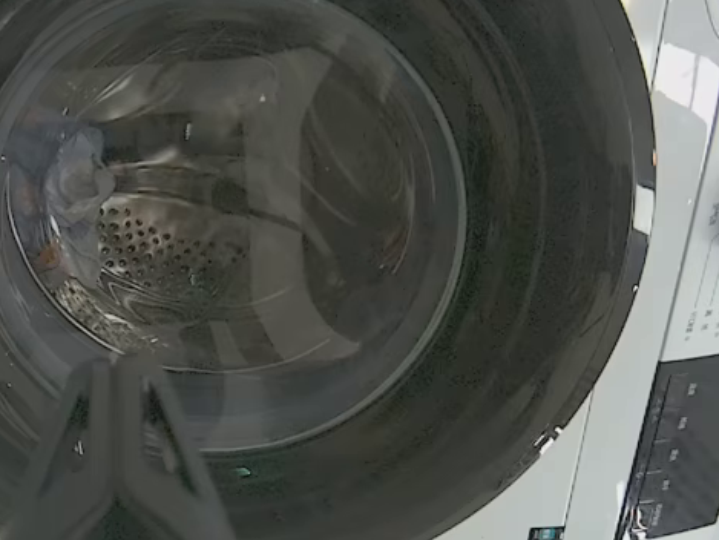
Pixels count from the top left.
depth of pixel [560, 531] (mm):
563
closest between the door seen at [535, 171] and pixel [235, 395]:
door seen at [535, 171]
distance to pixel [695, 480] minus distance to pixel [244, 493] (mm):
108
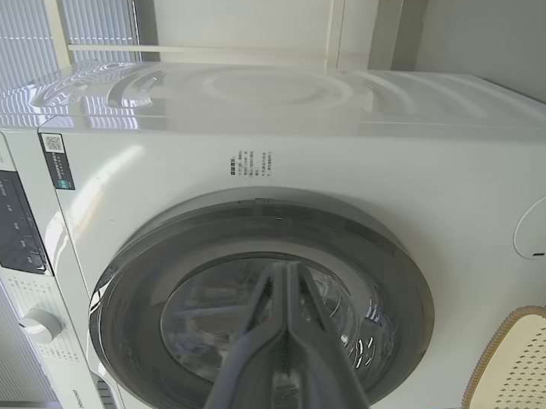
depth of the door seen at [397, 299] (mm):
440
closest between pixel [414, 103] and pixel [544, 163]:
pixel [544, 163]
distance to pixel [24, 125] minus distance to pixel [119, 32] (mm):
-649
